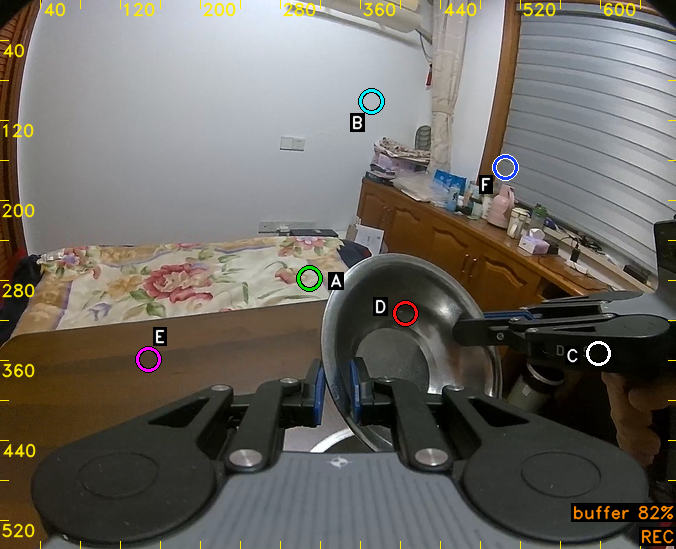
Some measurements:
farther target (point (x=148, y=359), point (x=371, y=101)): point (x=371, y=101)
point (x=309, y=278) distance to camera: 4.0 feet
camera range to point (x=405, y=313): 0.7 feet
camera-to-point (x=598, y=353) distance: 0.4 feet
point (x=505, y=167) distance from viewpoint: 5.5 feet
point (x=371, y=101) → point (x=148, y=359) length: 7.3 feet
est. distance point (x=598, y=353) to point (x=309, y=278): 3.7 feet
